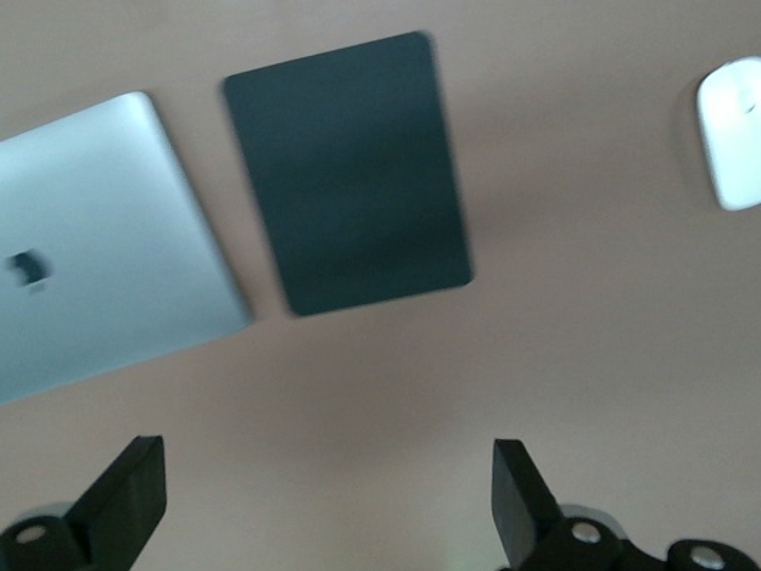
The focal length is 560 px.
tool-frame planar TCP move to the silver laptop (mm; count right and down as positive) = -240, -21
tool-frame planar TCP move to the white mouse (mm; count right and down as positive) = +286, -142
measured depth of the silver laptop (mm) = 458
